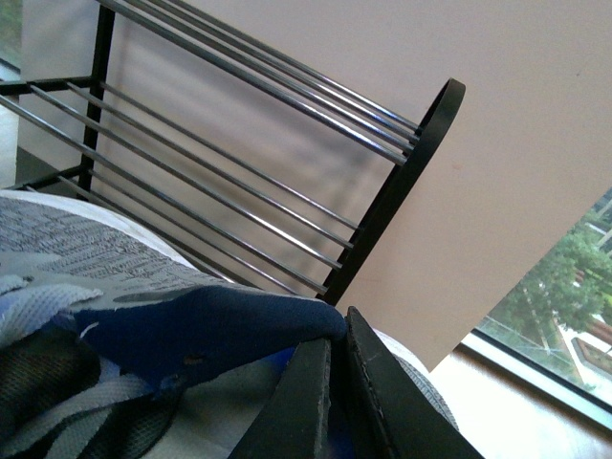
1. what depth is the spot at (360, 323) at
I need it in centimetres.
Its depth is about 8.8cm.
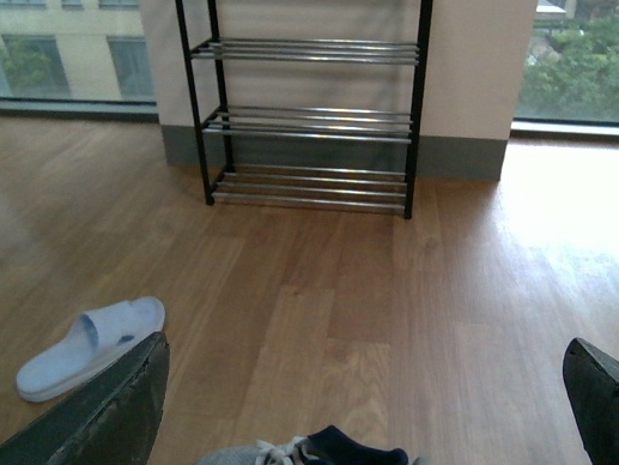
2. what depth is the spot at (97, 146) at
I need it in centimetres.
Its depth is about 162.5cm.
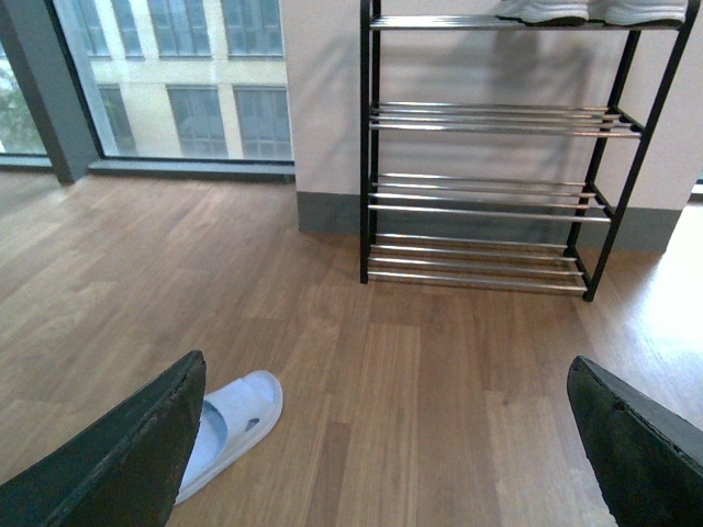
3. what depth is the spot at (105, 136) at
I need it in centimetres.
Its depth is about 165.6cm.
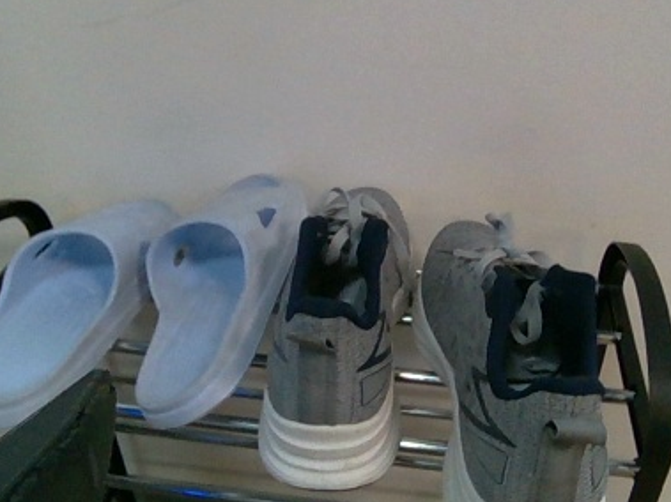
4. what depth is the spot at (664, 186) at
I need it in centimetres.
Its depth is about 54.6cm.
